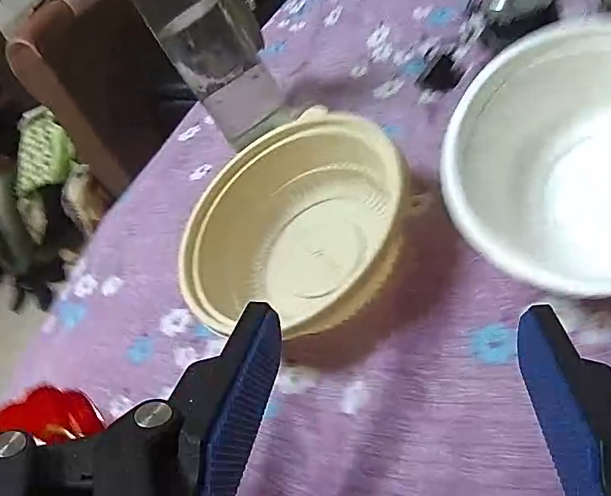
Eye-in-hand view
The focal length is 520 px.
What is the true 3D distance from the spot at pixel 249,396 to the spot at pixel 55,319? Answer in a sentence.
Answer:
They're about 384 mm apart.
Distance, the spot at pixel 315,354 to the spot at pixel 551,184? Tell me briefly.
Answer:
Approximately 155 mm.
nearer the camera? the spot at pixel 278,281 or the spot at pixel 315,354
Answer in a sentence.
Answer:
The spot at pixel 315,354 is the nearer one.
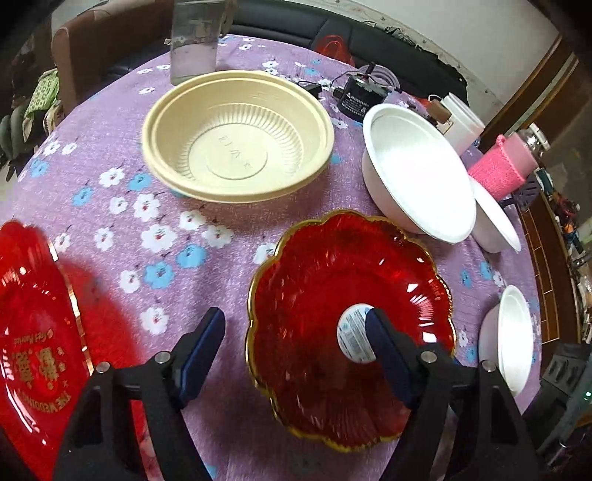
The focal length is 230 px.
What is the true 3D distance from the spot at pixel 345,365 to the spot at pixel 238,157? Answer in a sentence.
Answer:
They're about 184 mm apart.
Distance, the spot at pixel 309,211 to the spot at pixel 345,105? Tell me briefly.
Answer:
Approximately 197 mm.
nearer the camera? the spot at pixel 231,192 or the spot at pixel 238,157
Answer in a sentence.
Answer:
The spot at pixel 231,192 is the nearer one.
